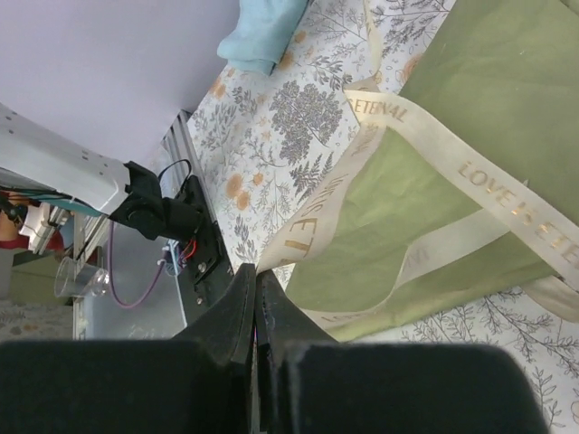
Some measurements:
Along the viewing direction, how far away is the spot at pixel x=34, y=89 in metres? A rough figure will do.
0.67 meters

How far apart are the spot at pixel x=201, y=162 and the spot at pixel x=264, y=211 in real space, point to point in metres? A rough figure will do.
0.22 meters

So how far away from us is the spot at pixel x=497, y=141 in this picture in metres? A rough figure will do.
0.29 meters

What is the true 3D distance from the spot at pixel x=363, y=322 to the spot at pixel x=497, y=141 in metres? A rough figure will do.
0.17 meters

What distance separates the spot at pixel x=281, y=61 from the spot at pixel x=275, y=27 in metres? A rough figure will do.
0.05 meters

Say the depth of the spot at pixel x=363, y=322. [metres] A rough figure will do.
0.34 meters

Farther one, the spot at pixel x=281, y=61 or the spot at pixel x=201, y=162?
the spot at pixel x=201, y=162

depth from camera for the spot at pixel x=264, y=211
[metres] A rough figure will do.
0.53 meters

